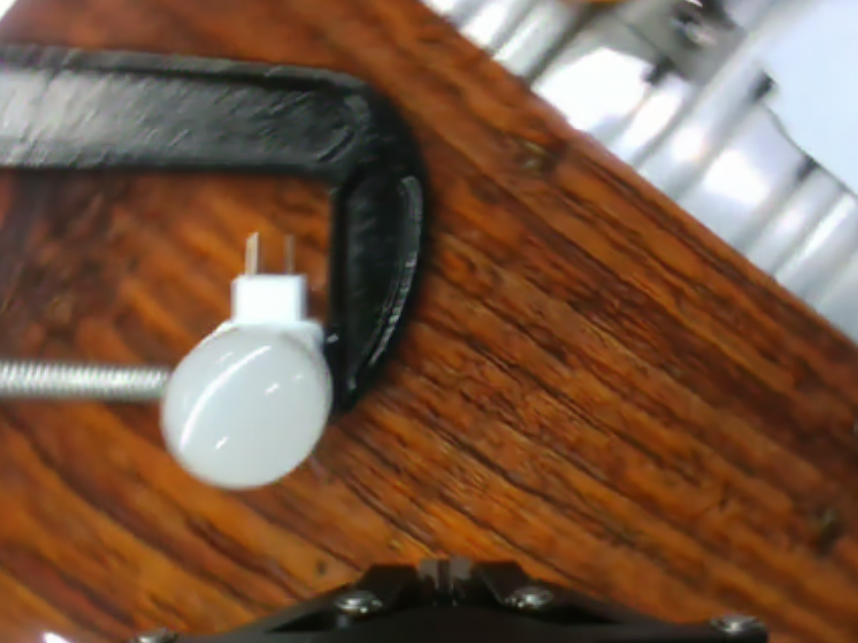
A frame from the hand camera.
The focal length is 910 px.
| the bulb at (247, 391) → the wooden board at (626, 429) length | 18.8 cm. |
